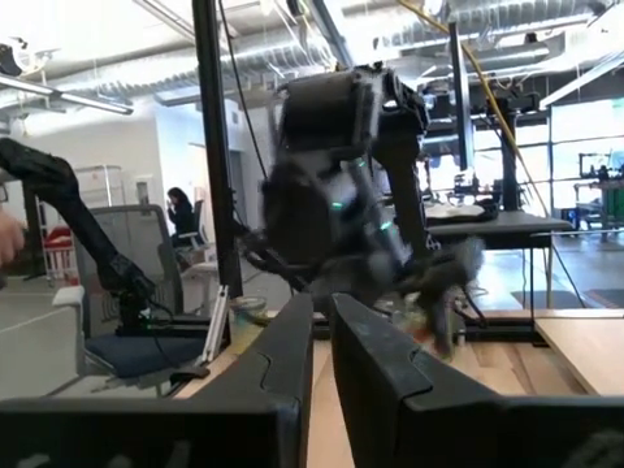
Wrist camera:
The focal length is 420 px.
[INFO] range delta the spot at (570, 24) minus the spot at (247, 31): 0.75 metres
[INFO] distance the spot at (570, 24) to the spot at (588, 138): 1.17 metres
[INFO] distance from camera to the spot at (460, 351): 0.69 metres
[INFO] the spot at (117, 70) depth: 3.83 metres
[INFO] the spot at (193, 338) depth value: 0.88 metres
[INFO] depth of the spot at (588, 138): 4.49 metres
[INFO] the spot at (163, 334) camera distance: 0.85 metres
